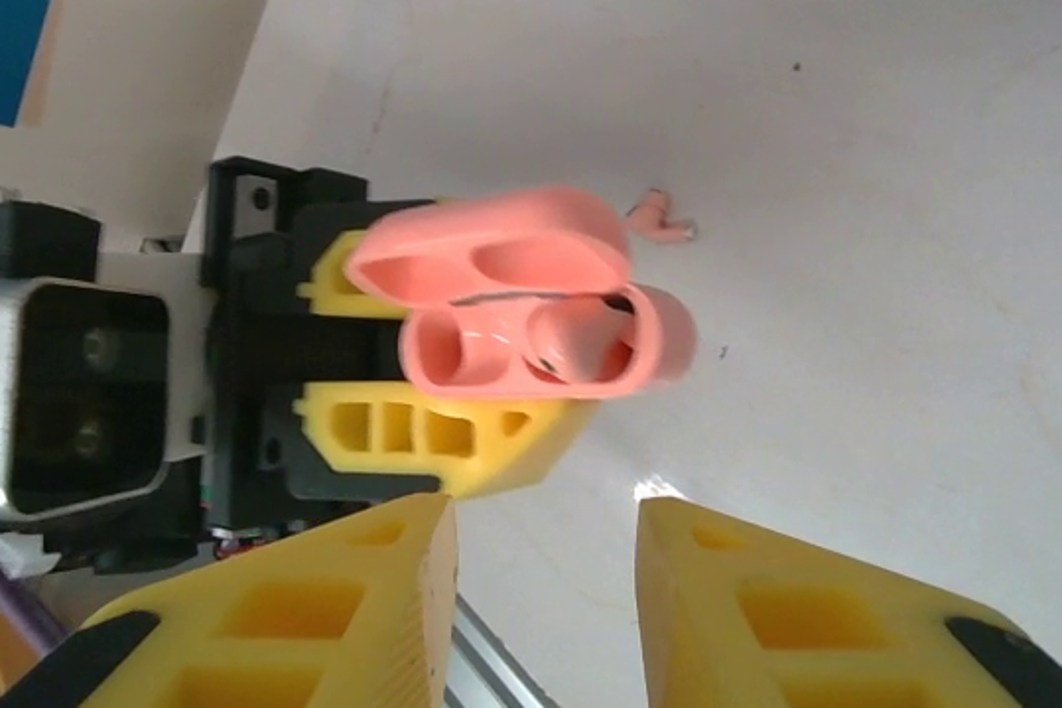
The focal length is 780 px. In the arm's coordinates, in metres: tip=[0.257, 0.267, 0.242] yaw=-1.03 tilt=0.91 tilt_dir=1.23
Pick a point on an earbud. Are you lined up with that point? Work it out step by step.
Earbud: at (576, 334)
Spot straight below the gripper: (959, 448)
Offset right in the picture ≈ -0.020 m
Offset up in the picture ≈ 0.027 m
Picture right, in the arm's axes = (cos(yaw), sin(yaw)) = (cos(-1.03), sin(-1.03)) = (0.515, -0.857)
Picture up, in the arm's axes = (-sin(yaw), cos(yaw)) = (0.857, 0.515)
Move = offset right × picture right + offset up × picture up = -0.020 × (0.515, -0.857) + 0.027 × (0.857, 0.515) = (0.013, 0.031) m
Goal = tip + move = (0.257, 0.267) + (0.013, 0.031) = (0.270, 0.298) m
Distance to move = √(0.013² + 0.031²) = 0.034 m
Lined up (within 0.02 m)? 0.034 ≥ 0.02, so no
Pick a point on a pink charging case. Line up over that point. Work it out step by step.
Pink charging case: at (503, 279)
Spot straight below the gripper: (959, 448)
Offset right in the picture ≈ -0.036 m
Offset up in the picture ≈ 0.038 m
Picture right, in the arm's axes = (cos(yaw), sin(yaw)) = (cos(-1.03), sin(-1.03)) = (0.515, -0.857)
Picture up, in the arm's axes = (-sin(yaw), cos(yaw)) = (0.857, 0.515)
Move = offset right × picture right + offset up × picture up = -0.036 × (0.515, -0.857) + 0.038 × (0.857, 0.515) = (0.014, 0.050) m
Goal = tip + move = (0.257, 0.267) + (0.014, 0.050) = (0.271, 0.317) m
Distance to move = √(0.014² + 0.050²) = 0.052 m
Lined up to begin with (within 0.02 m)? 0.052 ≥ 0.02, so no
